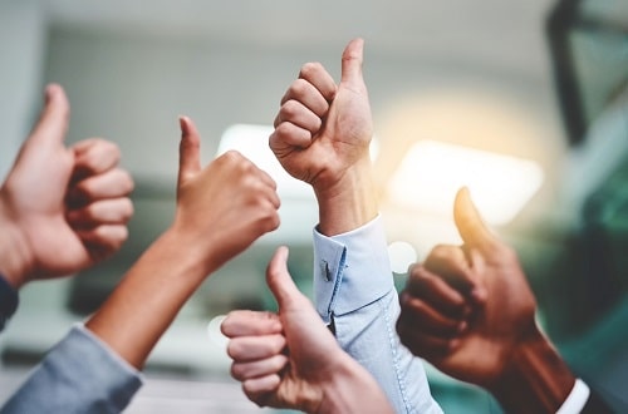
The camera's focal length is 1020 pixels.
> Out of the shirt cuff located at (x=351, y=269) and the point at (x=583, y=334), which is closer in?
The shirt cuff located at (x=351, y=269).
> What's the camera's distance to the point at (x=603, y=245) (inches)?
50.1 in.
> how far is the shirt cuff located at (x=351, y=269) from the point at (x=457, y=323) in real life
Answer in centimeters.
10.8 cm.
